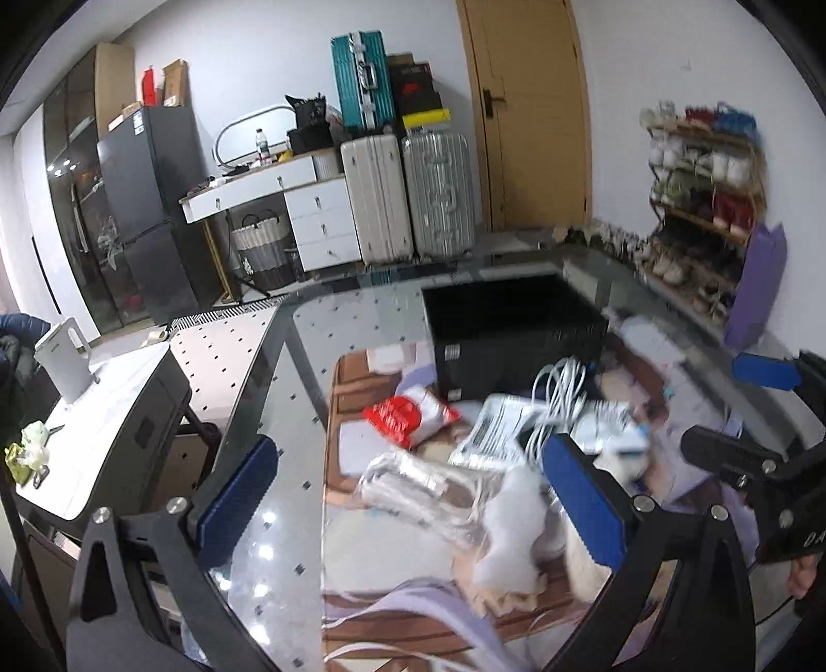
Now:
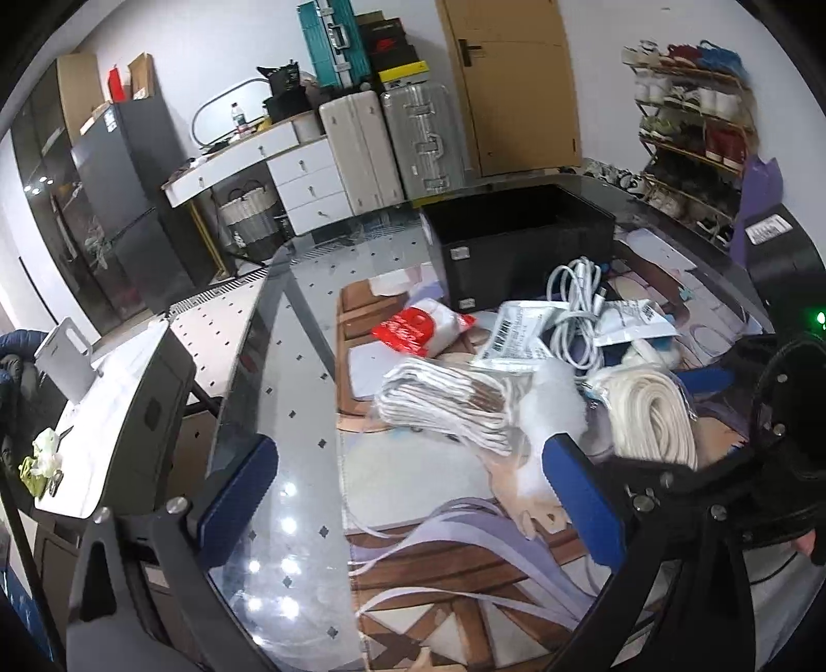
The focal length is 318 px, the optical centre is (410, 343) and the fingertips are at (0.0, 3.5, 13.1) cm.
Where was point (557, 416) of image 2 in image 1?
[517, 520]
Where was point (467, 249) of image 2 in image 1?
[459, 347]
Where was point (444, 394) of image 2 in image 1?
[420, 487]
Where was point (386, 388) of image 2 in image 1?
[369, 475]
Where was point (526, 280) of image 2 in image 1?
[513, 376]
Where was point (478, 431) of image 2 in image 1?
[446, 524]
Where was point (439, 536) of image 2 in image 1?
[402, 606]
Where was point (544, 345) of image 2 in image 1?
[520, 446]
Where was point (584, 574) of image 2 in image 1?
[523, 650]
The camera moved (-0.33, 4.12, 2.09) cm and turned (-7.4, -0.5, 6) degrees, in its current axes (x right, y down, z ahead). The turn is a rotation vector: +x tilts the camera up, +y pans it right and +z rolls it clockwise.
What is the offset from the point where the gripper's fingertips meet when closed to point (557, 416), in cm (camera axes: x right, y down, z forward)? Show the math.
Same point in image 1: (517, 520)
Lens distortion: too large to triangulate
Depth ~ 16.7 cm
Right of the camera ~ 8.5 cm
Down from the camera ~ 4.2 cm
Offset = (right, down, depth) - fingertips = (8.5, 4.2, 16.7) - (0.0, 3.5, 13.1) = (8.5, 0.7, 3.6) cm
Between the fingers? no
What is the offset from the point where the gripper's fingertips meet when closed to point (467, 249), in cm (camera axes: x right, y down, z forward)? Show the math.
Same point in image 1: (459, 347)
Lens distortion: too large to triangulate
Depth ~ 24.5 cm
Right of the camera ~ 4.6 cm
Down from the camera ~ -7.6 cm
Offset = (right, down, depth) - fingertips = (4.6, -7.6, 24.5) - (0.0, 3.5, 13.1) = (4.6, -11.1, 11.4) cm
Between the fingers? no
